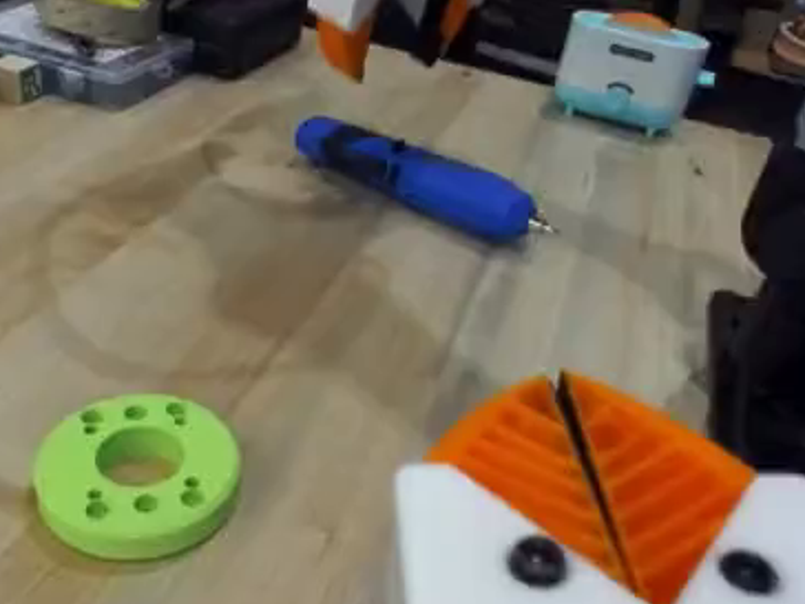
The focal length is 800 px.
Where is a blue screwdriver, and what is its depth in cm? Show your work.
Location: (461, 193)
Edge pixels: (297, 130), (551, 231)
Span in pixels = sqrt((551 - 297)^2 + (231 - 130)^2) = 273 px
Physical span ≈ 21.7 cm
Distance from the camera = focal length * physical span / span in pixels = 800 * 21.7 / 273 = 63.6 cm
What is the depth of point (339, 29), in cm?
48.0
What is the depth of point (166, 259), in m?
0.520
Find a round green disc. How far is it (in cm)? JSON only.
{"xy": [140, 456], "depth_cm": 37.6}
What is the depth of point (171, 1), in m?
0.761
